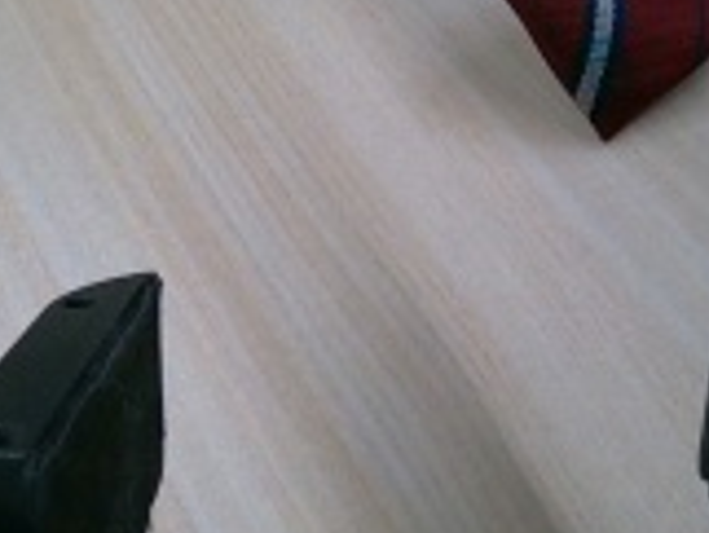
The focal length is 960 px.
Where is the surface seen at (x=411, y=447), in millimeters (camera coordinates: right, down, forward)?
(9, 30, 158)

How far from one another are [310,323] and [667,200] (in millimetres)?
65

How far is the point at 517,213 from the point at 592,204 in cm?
1.3

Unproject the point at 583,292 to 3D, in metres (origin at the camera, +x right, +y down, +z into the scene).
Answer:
(0.039, 0.004, 0.163)

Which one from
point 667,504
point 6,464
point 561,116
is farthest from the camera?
point 561,116

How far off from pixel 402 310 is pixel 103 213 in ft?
0.193

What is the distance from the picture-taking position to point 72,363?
0.269 feet

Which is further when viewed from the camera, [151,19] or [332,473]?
[151,19]

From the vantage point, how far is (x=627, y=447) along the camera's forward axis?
0.507 feet

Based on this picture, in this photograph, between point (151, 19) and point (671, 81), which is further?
point (151, 19)

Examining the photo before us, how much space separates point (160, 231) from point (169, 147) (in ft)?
0.055

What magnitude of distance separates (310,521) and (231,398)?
0.082ft

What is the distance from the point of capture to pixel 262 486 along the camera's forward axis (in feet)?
0.522

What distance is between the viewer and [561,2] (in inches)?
6.16

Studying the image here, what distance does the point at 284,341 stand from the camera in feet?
0.546

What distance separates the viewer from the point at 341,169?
0.175 m

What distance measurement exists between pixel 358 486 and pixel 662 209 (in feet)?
0.231

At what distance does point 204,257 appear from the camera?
17.2 cm

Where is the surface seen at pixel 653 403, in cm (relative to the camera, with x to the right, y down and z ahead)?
(4.9, 2.2, 15.6)

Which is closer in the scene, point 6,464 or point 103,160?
point 6,464

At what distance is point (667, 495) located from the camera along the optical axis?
0.497 feet

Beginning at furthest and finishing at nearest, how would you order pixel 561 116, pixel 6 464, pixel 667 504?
pixel 561 116 → pixel 667 504 → pixel 6 464

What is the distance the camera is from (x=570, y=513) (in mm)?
152
